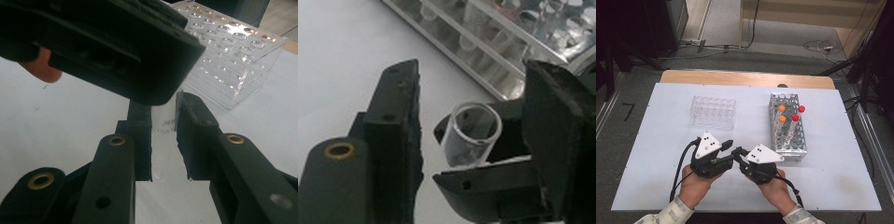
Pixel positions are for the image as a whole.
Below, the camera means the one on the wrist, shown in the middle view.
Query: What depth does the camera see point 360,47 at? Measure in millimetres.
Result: 313 mm.
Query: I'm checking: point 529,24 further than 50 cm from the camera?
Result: No.
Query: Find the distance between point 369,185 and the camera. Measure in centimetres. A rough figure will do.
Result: 6 cm.
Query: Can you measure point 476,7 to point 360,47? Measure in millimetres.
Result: 107 mm.
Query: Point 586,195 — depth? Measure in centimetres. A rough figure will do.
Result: 8 cm.
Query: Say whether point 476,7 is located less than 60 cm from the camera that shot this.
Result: Yes.
